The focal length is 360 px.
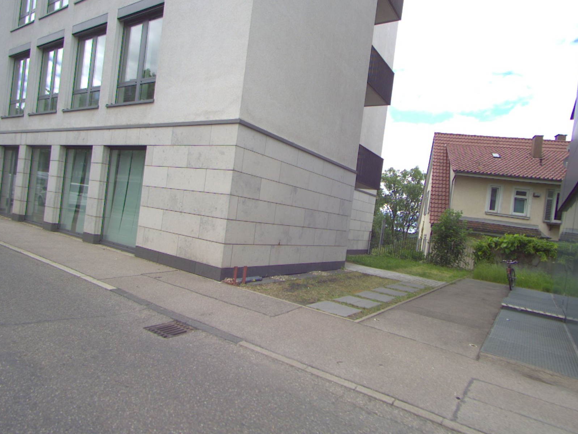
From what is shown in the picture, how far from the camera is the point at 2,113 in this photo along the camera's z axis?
15.2 m

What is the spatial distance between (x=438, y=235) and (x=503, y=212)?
5.16 metres

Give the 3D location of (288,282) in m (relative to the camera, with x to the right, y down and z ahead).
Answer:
(0.00, 1.48, 8.36)

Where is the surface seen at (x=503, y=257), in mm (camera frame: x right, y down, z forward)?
(10021, 1829, 16229)

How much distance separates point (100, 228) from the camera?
10661 mm

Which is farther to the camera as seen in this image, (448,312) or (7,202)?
(7,202)

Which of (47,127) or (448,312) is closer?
(448,312)

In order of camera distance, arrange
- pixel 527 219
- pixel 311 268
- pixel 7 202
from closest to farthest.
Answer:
1. pixel 311 268
2. pixel 7 202
3. pixel 527 219

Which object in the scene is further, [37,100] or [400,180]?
[400,180]

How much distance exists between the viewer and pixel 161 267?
26.9 feet

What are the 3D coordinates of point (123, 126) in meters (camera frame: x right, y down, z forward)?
(-4.51, -2.38, 9.97)

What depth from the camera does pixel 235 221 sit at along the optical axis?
771 centimetres

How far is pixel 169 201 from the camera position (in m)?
8.65

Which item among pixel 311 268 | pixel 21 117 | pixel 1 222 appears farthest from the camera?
pixel 21 117

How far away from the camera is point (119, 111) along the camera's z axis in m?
10.1

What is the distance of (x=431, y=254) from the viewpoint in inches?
739

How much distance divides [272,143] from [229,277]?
3156 millimetres

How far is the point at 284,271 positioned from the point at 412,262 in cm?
1043

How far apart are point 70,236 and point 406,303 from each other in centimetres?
1039

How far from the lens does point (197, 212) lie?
8.08 meters

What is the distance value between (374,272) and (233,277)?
6253mm

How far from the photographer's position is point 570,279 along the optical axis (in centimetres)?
1352

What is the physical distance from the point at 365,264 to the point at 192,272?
316 inches
